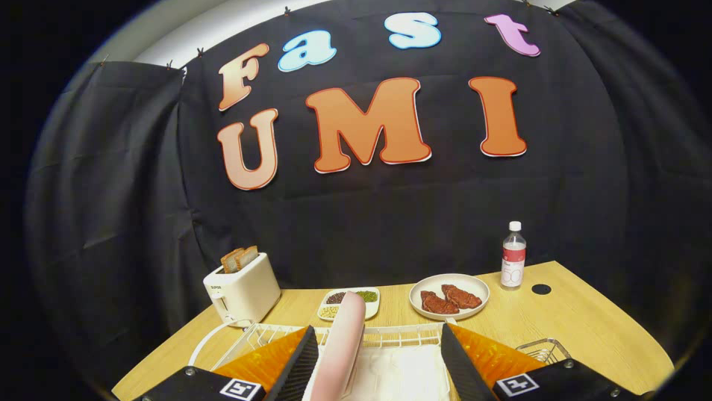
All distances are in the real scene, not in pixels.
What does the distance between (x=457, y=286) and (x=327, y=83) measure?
0.78 meters

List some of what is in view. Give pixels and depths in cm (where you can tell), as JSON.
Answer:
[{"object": "pale pink plate", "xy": [339, 350]}, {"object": "white plate", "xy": [449, 299], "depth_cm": 49.8}, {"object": "table", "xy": [585, 324]}, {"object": "clear bottle", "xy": [513, 255]}, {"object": "toaster", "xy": [243, 288], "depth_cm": 48.1}, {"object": "white wire dish rack", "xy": [406, 339]}]

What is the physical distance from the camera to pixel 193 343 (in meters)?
0.38

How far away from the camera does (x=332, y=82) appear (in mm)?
682

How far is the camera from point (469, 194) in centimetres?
63.6

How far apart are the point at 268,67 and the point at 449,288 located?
100.9 centimetres

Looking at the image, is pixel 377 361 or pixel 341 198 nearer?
pixel 377 361

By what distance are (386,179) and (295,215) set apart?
31.3 cm

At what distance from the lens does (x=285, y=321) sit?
1.660 feet

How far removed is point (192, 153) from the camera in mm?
841

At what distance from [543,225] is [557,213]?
69mm

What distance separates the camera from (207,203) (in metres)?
0.84

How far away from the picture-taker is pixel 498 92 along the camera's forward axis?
57.2 cm

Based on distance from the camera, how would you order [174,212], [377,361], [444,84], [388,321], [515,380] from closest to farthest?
[515,380] → [377,361] → [388,321] → [444,84] → [174,212]

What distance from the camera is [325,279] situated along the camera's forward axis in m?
0.77

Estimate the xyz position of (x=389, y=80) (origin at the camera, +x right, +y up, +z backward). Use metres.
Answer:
(0.088, 0.413, -0.641)

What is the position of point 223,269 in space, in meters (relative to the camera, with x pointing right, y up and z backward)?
(-0.347, -0.192, -0.542)

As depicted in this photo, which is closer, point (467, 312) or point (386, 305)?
point (467, 312)
